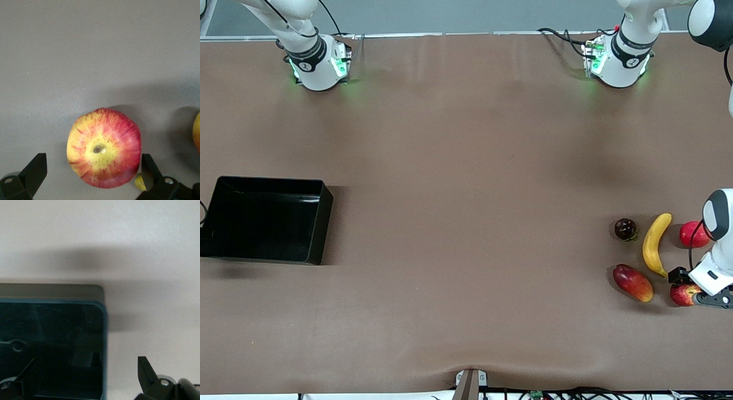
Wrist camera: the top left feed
Q: Should you shift left or right to be lined up with the apple at (103, 153)? Format: JSON
A: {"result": "right"}
Q: up or down in the cam view to aim at the apple at (103, 153)
Format: JSON
A: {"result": "up"}
Q: What's the camera's distance to the apple at (103, 153)? Report lengths in millimetres. Format: JSON
A: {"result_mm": 131}
